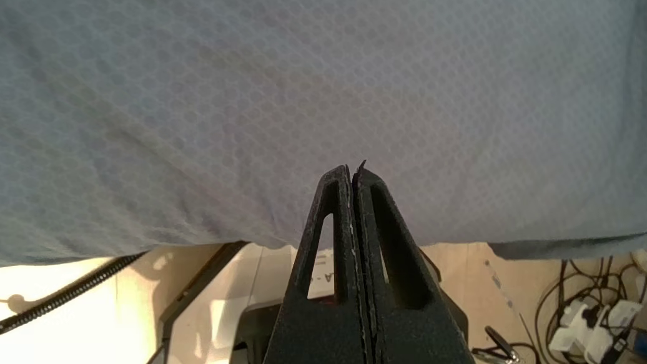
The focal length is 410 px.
The segment joining the slate-blue sheet @ <265, 88> and the spot at <601, 311> has a length of 1492 mm.
Looking through the camera, the slate-blue sheet @ <265, 88> is about 233 mm away.
Between the spot at <308, 68> and the spot at <580, 147>, the lens is nearest to the spot at <308, 68>.
The range from the camera to the spot at <524, 177> is 334 mm.
